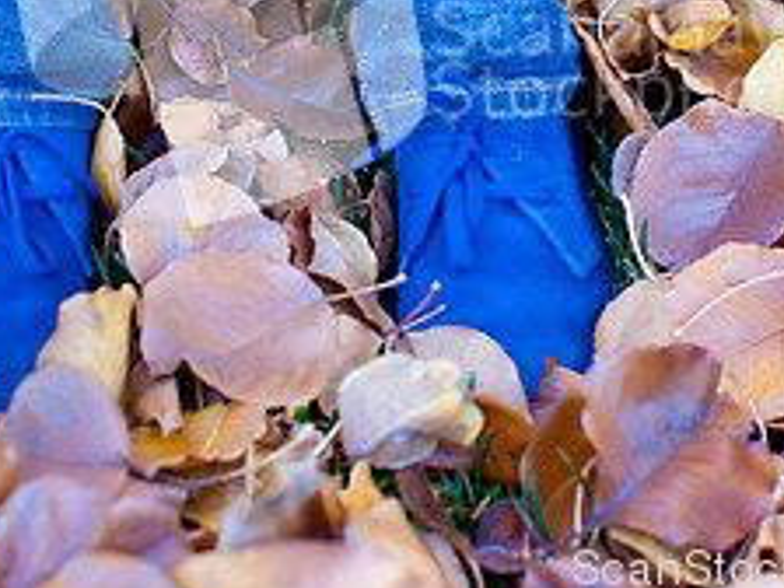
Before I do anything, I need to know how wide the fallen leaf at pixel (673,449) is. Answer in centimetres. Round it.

6 cm

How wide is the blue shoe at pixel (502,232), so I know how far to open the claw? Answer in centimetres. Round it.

9 cm

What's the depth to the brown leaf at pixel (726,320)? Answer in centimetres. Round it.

88 cm

